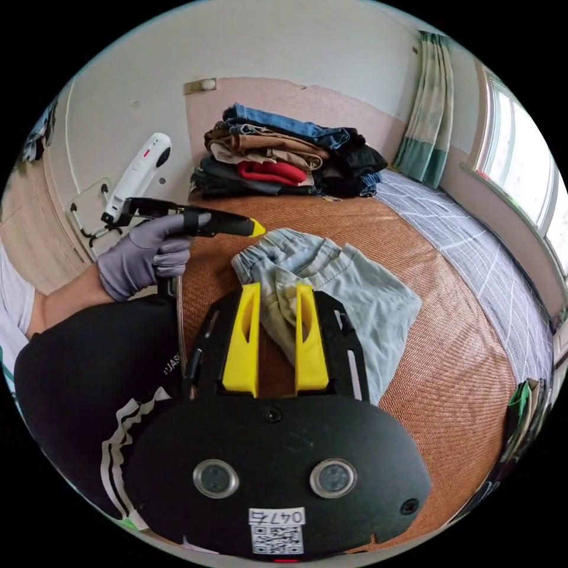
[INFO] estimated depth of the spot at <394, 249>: 429 mm
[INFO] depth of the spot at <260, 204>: 516 mm
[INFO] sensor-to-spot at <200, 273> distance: 337 mm
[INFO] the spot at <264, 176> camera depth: 476 mm
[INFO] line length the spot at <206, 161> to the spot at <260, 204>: 247 mm
